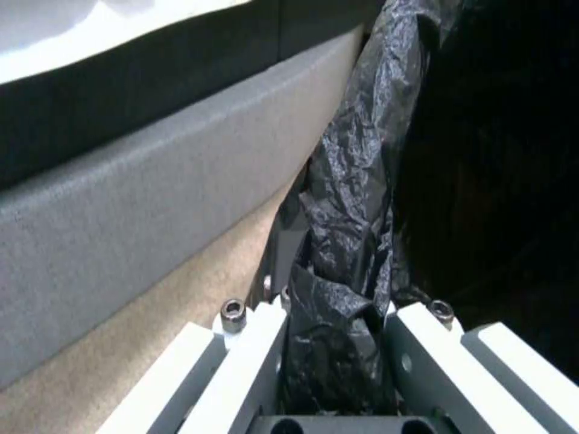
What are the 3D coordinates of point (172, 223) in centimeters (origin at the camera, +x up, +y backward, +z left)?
(-0.4, -40.9, 16.5)

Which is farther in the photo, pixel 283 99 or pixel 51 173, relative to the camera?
pixel 283 99

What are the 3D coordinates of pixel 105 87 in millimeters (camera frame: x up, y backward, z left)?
(98, -291, 184)

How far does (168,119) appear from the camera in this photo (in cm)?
36.4

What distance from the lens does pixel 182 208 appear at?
41.2 cm

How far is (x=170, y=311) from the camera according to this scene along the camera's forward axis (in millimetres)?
411

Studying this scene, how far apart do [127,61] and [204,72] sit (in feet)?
0.345

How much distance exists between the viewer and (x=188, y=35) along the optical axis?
1.129 feet

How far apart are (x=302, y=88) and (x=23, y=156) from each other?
423mm

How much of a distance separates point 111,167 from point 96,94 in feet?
0.184

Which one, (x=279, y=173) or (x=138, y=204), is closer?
(x=138, y=204)

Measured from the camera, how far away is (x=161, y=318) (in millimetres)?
403

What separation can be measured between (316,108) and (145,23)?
0.443 metres

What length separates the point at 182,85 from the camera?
1.196 feet

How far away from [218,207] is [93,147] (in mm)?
195

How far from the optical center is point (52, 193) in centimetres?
27.7

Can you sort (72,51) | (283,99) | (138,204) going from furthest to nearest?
(283,99), (138,204), (72,51)

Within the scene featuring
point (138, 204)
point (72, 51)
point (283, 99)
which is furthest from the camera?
point (283, 99)

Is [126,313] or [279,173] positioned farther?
[279,173]

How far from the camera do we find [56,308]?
32.6 centimetres

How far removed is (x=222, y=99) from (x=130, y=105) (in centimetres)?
12.8

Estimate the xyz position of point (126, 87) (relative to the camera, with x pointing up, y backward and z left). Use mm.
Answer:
(104, -309, 173)

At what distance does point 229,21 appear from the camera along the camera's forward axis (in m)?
0.387
